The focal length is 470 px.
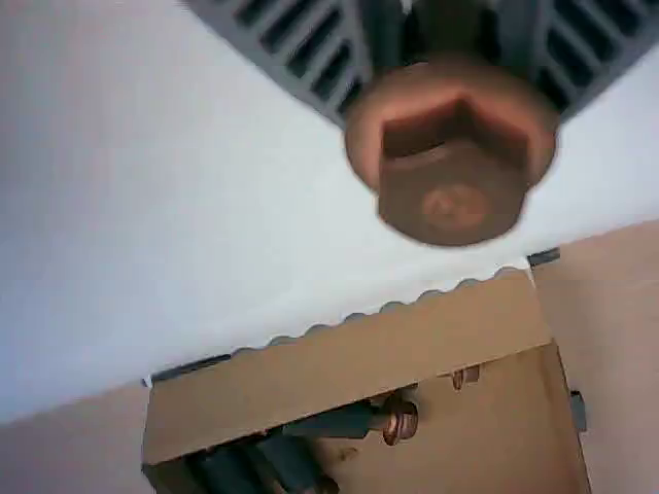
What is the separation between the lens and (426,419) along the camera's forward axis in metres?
0.284

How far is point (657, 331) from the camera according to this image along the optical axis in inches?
11.58

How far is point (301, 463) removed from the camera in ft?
0.893
